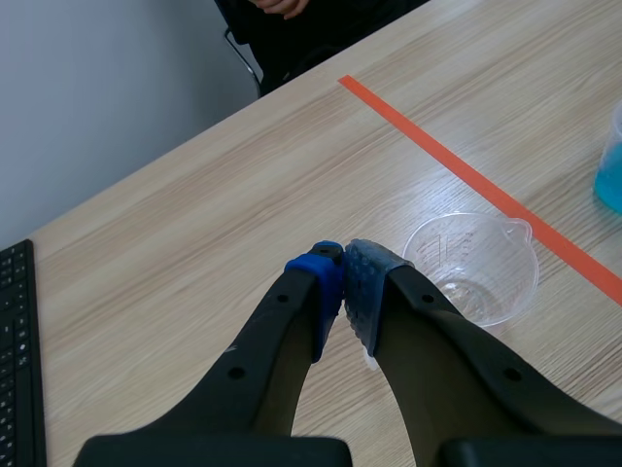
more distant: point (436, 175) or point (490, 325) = point (436, 175)
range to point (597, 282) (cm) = 33
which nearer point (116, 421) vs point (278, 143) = point (116, 421)
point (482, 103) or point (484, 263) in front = point (484, 263)
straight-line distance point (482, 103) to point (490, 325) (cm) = 30
